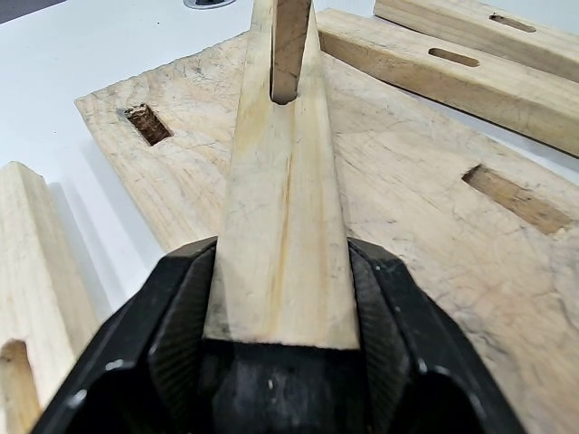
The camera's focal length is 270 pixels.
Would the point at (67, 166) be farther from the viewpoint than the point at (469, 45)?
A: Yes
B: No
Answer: B
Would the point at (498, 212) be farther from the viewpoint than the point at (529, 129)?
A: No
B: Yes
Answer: A
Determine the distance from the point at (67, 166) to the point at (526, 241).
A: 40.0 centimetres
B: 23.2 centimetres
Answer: B
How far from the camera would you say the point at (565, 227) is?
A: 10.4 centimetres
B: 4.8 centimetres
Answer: A
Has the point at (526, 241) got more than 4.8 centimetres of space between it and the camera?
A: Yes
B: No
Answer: A
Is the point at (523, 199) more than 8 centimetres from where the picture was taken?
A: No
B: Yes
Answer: B
